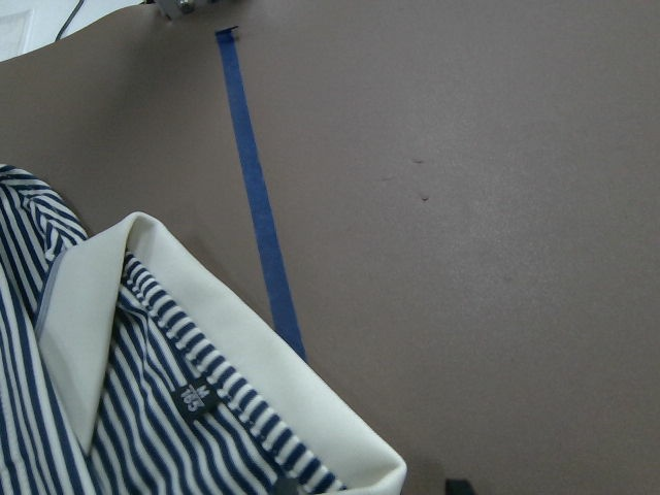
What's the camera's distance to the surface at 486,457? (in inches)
6.4 inches
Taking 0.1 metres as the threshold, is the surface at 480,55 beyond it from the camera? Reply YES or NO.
YES
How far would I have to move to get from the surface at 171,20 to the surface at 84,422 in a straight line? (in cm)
25.1 centimetres
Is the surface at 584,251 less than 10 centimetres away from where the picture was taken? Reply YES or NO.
NO
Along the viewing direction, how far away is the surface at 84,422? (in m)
0.184 metres
